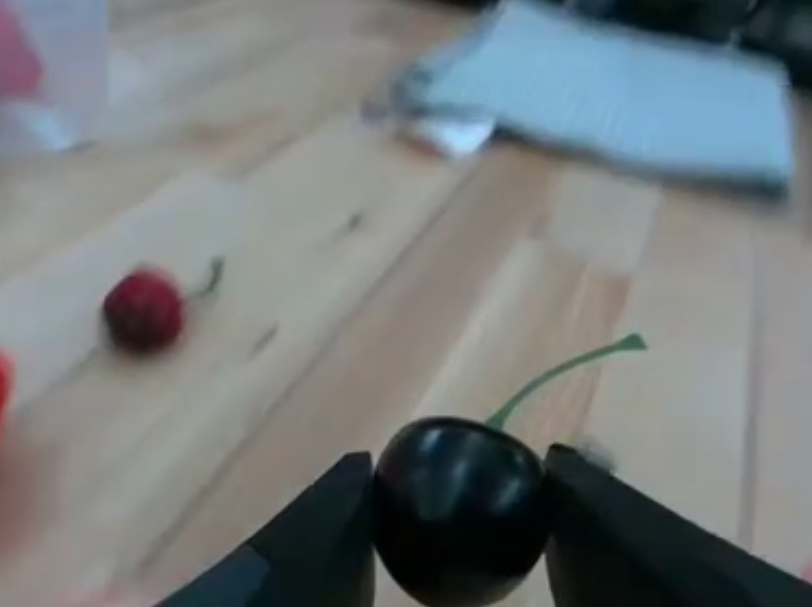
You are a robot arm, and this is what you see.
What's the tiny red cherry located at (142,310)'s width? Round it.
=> 1 inch
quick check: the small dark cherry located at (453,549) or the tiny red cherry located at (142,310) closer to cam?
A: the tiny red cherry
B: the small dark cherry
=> B
